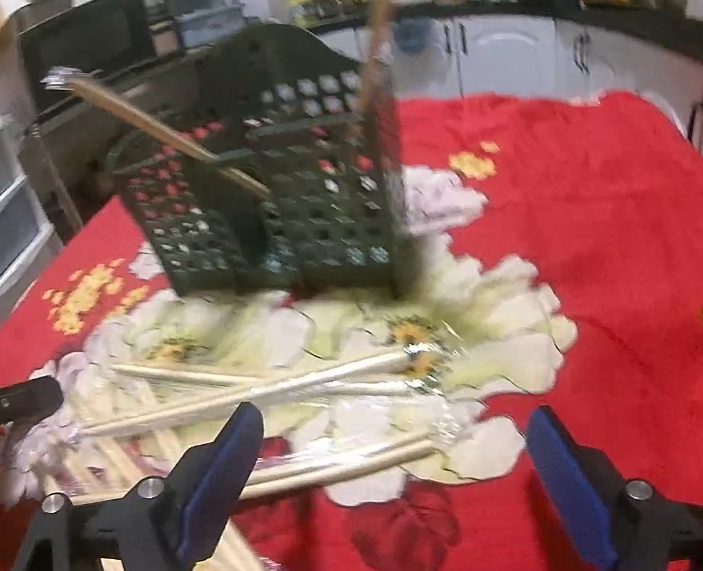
### Estimate how far from the lens the spot at column 556, row 358 is.
0.152 m

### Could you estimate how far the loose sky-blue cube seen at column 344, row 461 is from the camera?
no loose sky-blue cube visible

### From the spot at column 242, row 151, how far is the dark green perforated utensil basket seen at column 274, row 193?
0.029 m

### Can you measure the red flowered cloth seen at column 649, row 275 to the spot at column 502, row 30?
1.488 m

